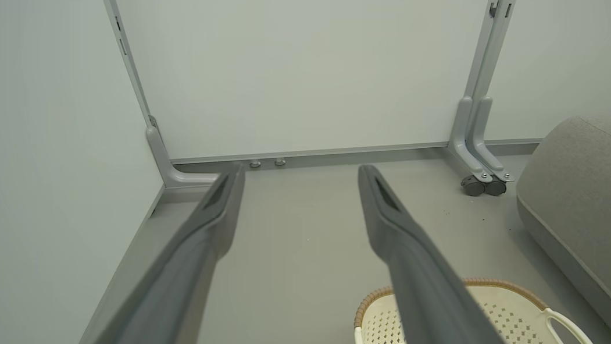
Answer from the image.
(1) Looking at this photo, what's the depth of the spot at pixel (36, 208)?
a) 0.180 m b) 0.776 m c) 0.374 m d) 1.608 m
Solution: c)
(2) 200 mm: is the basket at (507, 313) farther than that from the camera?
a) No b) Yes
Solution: b)
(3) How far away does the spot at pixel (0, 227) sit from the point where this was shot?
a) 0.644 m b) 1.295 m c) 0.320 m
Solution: c)
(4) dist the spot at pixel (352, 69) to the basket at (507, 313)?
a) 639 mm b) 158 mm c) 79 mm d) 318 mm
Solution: a)
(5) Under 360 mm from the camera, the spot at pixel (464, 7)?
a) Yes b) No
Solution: b)
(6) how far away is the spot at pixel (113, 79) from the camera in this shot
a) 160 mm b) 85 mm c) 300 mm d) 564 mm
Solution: d)
